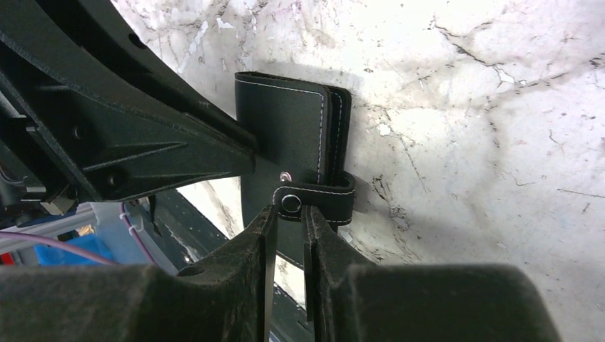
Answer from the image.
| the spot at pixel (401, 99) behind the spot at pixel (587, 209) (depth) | 3.2 cm |
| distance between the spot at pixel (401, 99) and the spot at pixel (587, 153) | 6.4 cm |
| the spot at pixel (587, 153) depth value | 9.5 cm |
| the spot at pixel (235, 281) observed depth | 6.1 cm |
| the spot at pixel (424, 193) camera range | 13.6 cm |
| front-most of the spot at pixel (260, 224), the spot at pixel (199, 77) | The spot at pixel (260, 224) |
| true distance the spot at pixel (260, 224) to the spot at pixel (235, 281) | 5.2 cm |
